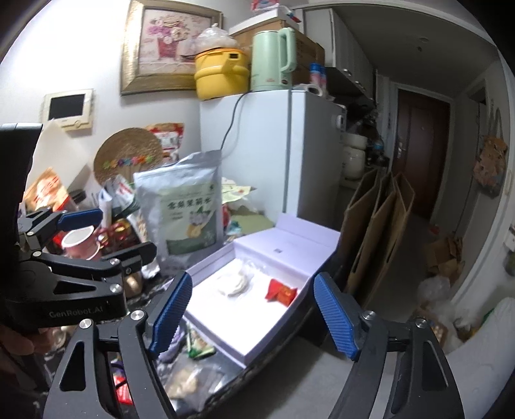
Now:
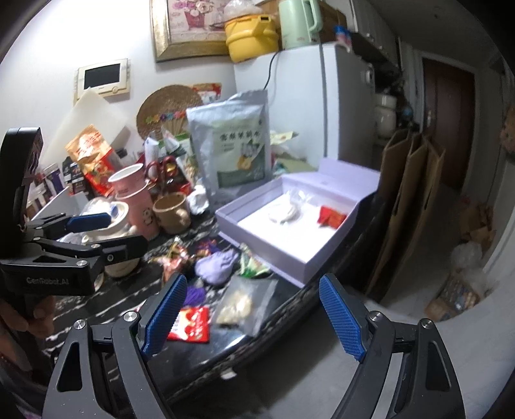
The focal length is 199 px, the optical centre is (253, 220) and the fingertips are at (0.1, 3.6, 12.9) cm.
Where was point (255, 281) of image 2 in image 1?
[200, 361]
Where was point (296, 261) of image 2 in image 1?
[235, 351]
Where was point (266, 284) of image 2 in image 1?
[210, 366]
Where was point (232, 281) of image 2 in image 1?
[180, 357]
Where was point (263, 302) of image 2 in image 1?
[207, 382]
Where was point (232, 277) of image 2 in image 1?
[179, 354]
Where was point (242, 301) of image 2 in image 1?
[188, 379]
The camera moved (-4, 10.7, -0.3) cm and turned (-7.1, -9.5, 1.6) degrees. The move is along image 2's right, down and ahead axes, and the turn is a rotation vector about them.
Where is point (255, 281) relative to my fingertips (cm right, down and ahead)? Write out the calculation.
Match in image 1: (200, 361)
Lens distortion: too large to triangulate
Estimated depth ≈ 28.8 cm
Right of the camera ≈ 0.3 cm
Down from the camera ≈ 9.1 cm
From the fingertips = (right, down, depth) − fingertips = (0.3, 9.1, 28.8) − (0.1, 3.6, 12.9) = (0.2, 5.5, 15.9) cm
Would closing now pinch that exact spot? no
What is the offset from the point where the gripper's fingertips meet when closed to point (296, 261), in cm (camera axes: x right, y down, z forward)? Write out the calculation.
Match in image 1: (235, 351)
Lens distortion: too large to triangulate
Estimated depth ≈ 28.3 cm
Right of the camera ≈ 6.3 cm
Down from the camera ≈ 6.1 cm
From the fingertips = (right, down, depth) − fingertips = (6.3, 6.1, 28.3) − (0.1, 3.6, 12.9) = (6.2, 2.5, 15.4) cm
Would closing now pinch that exact spot? no
